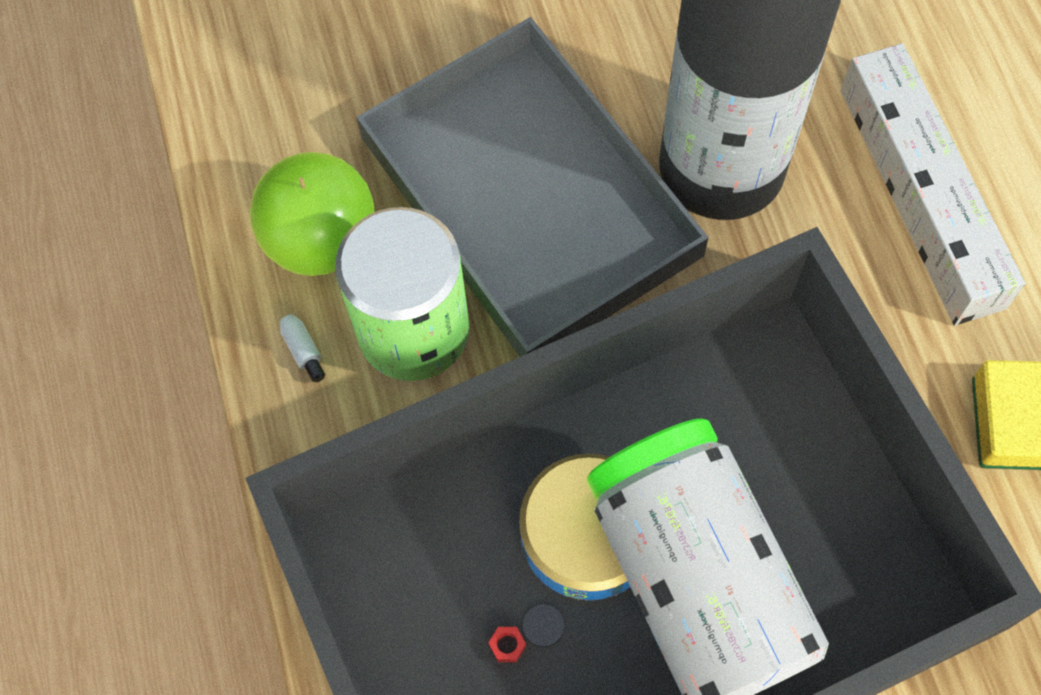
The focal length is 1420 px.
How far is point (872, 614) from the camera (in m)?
0.86
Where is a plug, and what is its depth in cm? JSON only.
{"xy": [302, 347], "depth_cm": 92.3}
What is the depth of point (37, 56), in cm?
182.3
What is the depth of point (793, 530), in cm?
88.5
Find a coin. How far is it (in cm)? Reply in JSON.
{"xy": [543, 625], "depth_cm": 86.4}
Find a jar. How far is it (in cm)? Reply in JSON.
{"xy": [704, 564], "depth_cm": 76.2}
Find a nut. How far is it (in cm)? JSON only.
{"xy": [498, 635], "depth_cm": 85.4}
